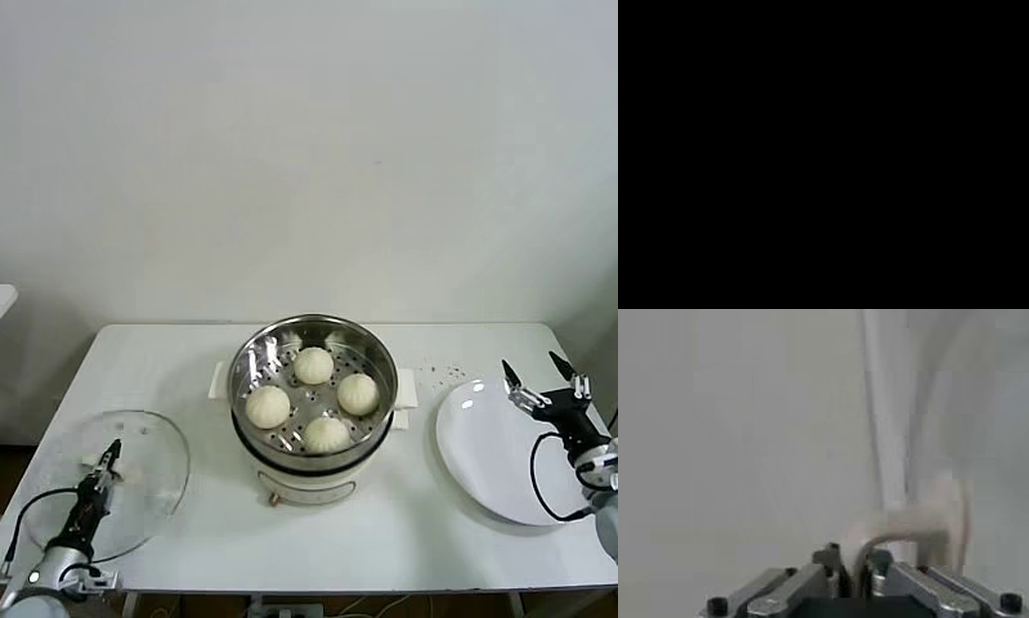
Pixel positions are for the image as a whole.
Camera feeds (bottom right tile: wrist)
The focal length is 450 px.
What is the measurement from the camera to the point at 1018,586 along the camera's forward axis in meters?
0.27

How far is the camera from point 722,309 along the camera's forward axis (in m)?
0.59

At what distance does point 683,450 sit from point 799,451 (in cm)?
15.5

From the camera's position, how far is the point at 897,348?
0.45m

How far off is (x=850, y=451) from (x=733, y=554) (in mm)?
214

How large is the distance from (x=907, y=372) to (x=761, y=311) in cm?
26.3

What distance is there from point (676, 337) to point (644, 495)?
8.39 inches

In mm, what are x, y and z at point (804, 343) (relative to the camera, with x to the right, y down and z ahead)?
(-26, -165, 610)

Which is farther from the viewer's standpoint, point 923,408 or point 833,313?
point 833,313

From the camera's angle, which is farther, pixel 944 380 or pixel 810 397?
pixel 810 397

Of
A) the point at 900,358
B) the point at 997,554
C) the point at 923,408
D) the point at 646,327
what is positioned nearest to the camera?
the point at 997,554

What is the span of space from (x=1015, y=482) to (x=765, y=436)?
40.4 cm

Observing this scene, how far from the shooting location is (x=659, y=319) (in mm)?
580

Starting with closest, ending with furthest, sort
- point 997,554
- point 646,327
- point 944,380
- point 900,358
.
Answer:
point 997,554, point 944,380, point 900,358, point 646,327

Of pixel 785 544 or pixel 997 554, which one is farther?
pixel 785 544

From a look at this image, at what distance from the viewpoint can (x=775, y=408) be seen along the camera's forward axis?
0.61 m

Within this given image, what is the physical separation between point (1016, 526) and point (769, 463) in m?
0.40

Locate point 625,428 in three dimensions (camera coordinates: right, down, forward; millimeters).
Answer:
(-260, -46, 581)

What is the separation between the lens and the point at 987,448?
284 millimetres

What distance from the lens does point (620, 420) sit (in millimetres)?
580

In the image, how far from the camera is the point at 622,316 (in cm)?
57.4

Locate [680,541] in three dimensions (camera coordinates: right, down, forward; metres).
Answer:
(-0.192, 0.105, 0.598)

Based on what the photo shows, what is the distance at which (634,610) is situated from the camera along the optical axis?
592 millimetres
